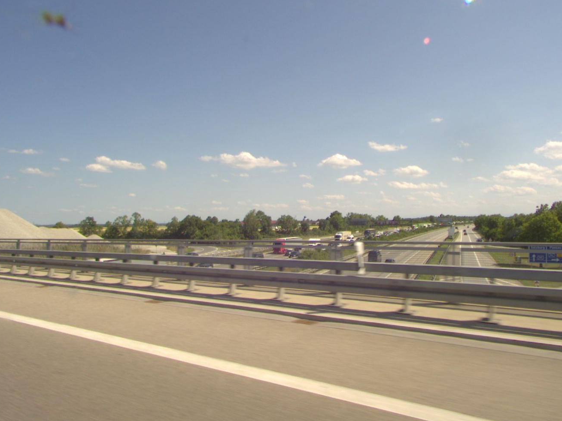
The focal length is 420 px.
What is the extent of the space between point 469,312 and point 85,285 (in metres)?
9.67

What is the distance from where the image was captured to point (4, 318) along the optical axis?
24.5 ft

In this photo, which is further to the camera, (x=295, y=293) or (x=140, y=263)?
(x=140, y=263)

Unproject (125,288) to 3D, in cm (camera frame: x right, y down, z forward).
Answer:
(-398, 194, 1076)

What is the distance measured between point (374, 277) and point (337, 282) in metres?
1.31

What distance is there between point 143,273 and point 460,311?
755 cm

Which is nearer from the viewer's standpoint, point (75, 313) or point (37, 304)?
point (75, 313)

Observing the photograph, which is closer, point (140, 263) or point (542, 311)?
point (542, 311)

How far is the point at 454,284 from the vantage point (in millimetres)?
6469

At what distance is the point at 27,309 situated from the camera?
27.5 ft

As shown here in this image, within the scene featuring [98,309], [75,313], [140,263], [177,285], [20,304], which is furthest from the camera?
[140,263]

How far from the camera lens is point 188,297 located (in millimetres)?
9377

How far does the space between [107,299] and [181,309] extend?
2395 mm

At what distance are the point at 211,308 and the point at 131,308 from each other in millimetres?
1632

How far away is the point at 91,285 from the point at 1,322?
4.34 metres

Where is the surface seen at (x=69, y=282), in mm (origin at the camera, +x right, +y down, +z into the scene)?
(-6175, 2031, 12255)

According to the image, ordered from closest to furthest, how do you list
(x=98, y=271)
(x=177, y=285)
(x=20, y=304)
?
(x=20, y=304) → (x=177, y=285) → (x=98, y=271)

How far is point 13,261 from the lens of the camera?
14.9 m

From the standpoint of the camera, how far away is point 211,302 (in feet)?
28.6

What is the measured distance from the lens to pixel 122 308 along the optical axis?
27.8ft

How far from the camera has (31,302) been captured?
9.24 m

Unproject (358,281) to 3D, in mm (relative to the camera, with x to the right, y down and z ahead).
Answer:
(1379, 1204, 7397)

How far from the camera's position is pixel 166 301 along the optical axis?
9422 millimetres
